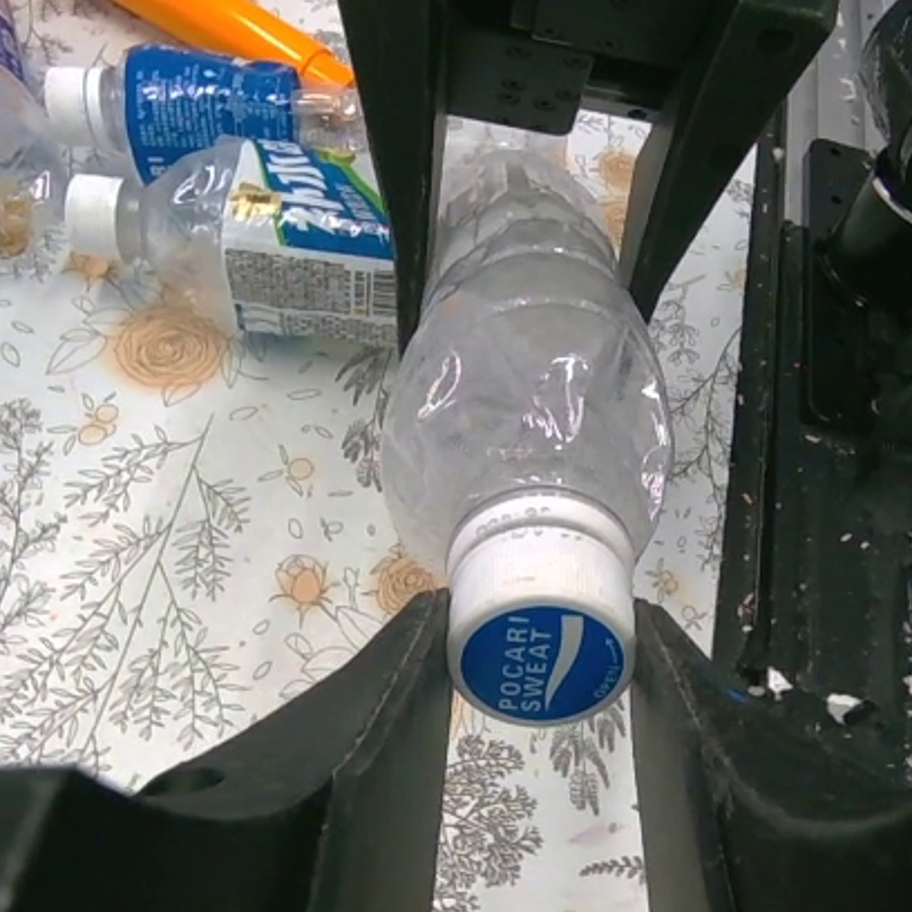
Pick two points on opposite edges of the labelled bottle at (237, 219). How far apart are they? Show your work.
Real size ≈ 6.9 cm
Opposite edges: (226, 327), (245, 142)
Size in pixels = √((245 − 226)² + (327 − 142)²) = 186 px
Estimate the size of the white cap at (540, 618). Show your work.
Real size ≈ 3.7 cm
Opposite edges: (540, 495), (540, 725)
Size in pixels = 725 − 495 = 230 px
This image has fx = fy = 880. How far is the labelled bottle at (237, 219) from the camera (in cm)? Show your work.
Depth = focal length × real size / size in pixels = 880 × 6.9 / 186 = 32.6 cm
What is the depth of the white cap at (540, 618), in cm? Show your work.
Depth = focal length × real size / size in pixels = 880 × 3.7 / 230 = 14.2 cm
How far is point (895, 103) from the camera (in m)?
0.34
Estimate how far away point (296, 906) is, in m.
0.06
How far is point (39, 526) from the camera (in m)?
0.30
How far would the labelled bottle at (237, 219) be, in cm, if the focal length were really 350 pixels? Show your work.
Depth = focal length × real size / size in pixels = 350 × 6.9 / 186 = 13.0 cm
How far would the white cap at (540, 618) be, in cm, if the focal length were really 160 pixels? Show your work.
Depth = focal length × real size / size in pixels = 160 × 3.7 / 230 = 2.6 cm
